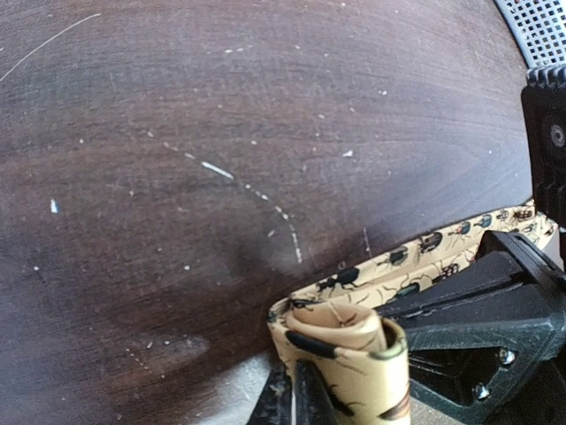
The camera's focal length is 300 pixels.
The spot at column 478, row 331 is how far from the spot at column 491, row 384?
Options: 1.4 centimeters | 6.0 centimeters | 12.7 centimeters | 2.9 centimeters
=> 2.9 centimeters
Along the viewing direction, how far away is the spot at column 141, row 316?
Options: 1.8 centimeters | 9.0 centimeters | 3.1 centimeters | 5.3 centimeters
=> 9.0 centimeters
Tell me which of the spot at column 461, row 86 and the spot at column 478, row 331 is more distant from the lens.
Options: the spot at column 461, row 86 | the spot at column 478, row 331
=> the spot at column 461, row 86
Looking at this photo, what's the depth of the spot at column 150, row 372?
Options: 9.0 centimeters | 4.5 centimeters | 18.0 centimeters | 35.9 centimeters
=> 9.0 centimeters
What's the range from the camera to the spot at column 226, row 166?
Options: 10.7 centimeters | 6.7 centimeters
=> 10.7 centimeters
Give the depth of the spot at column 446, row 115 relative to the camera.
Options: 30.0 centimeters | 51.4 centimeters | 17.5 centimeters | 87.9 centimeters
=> 17.5 centimeters
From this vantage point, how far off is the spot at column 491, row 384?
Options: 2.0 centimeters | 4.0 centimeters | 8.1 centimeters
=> 8.1 centimeters
